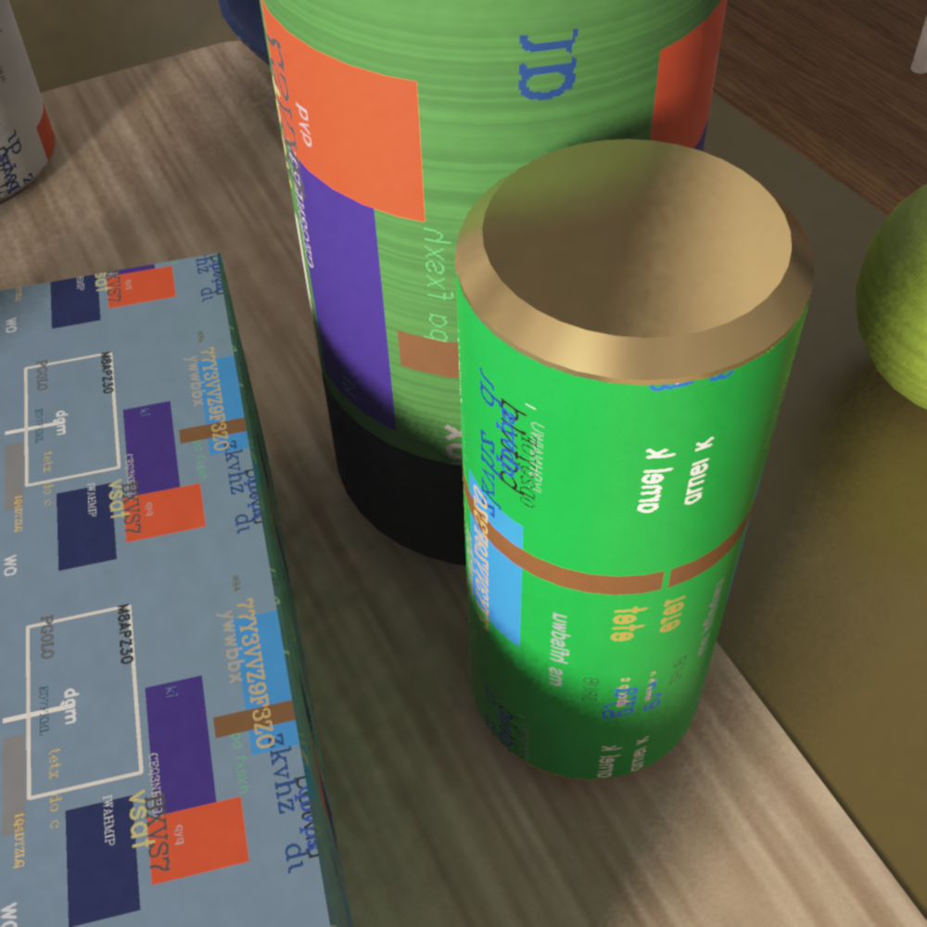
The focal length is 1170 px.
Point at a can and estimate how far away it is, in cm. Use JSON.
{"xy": [615, 436], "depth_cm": 16.7}
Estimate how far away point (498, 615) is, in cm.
22.1
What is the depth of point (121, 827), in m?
0.179
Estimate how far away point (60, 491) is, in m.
0.222
